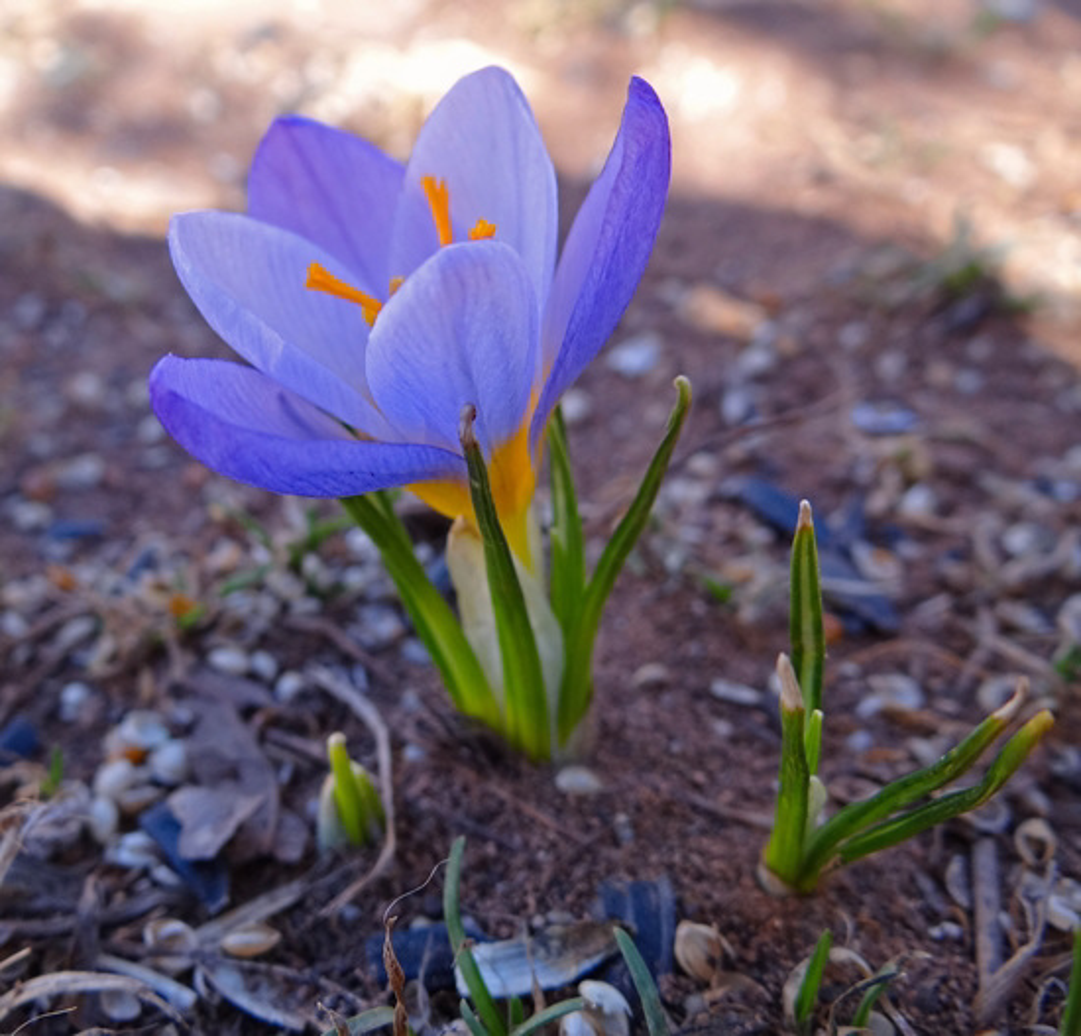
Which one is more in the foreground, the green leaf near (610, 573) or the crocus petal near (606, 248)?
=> crocus petal
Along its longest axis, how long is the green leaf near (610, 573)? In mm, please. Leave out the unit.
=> 40
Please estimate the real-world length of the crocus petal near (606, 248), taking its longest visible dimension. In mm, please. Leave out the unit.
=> 33
